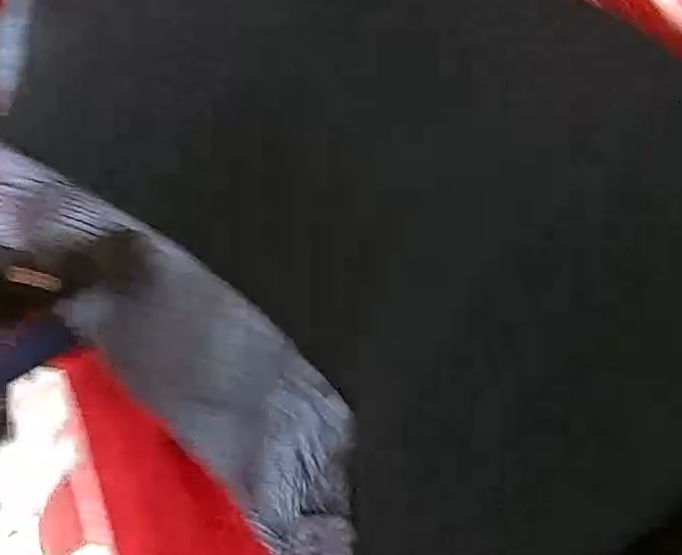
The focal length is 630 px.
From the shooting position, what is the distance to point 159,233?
191mm

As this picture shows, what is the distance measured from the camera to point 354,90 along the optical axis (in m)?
0.161

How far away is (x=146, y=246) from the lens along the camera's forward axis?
0.192 m

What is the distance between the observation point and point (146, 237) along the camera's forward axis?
0.193 m
